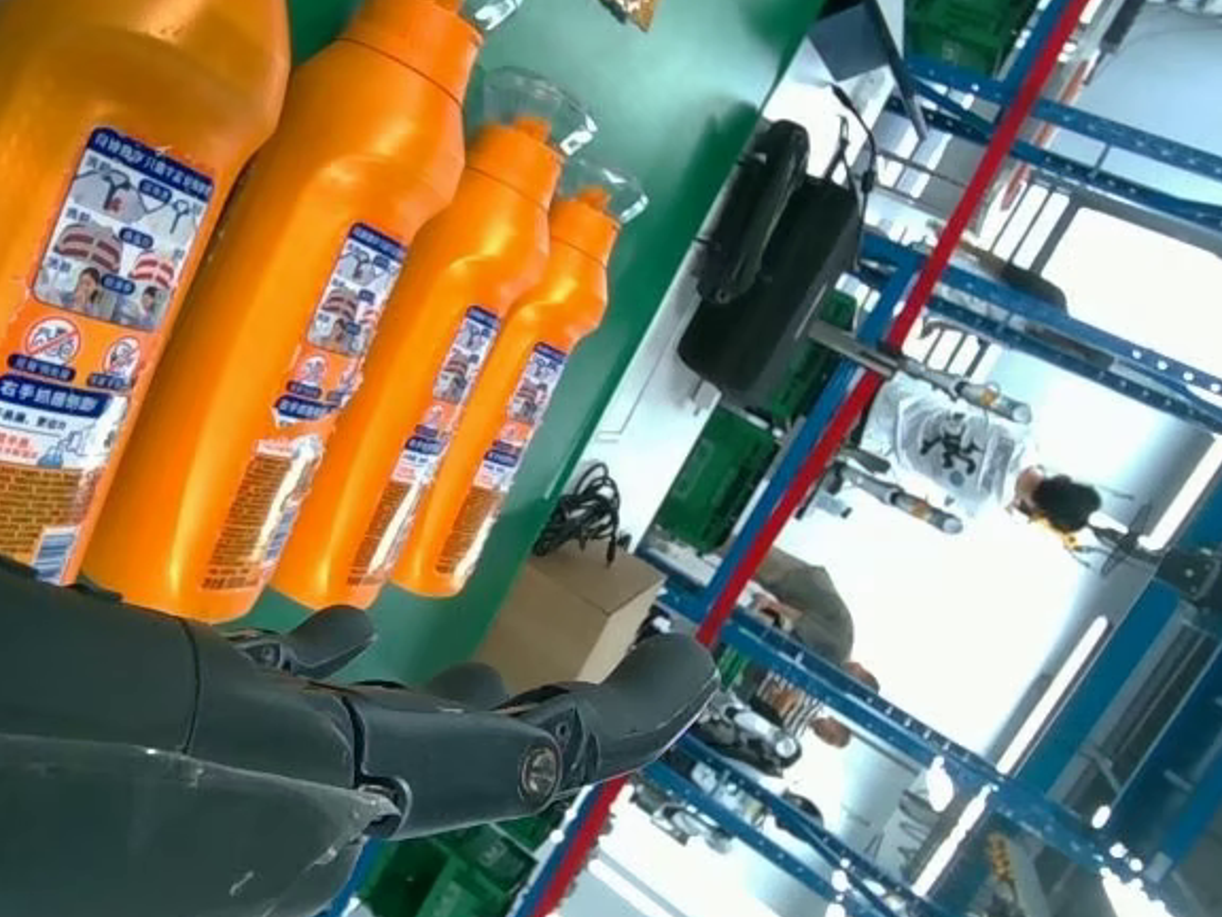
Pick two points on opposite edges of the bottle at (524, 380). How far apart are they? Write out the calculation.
Real span ≈ 28.9 cm
Endpoints: (432, 595), (615, 170)
Apparent span = √((615 − 432)² + (595 − 170)²) = 463 px
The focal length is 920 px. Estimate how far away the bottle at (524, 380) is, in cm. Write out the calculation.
Distance from the camera = focal length × real span / apparent span = 920 × 28.9 / 463 = 57.4 cm
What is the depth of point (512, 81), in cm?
45.6
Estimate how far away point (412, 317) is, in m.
0.446
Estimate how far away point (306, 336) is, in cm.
35.6
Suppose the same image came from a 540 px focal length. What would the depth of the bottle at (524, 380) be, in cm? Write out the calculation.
Distance from the camera = focal length × real span / apparent span = 540 × 28.9 / 463 = 33.7 cm
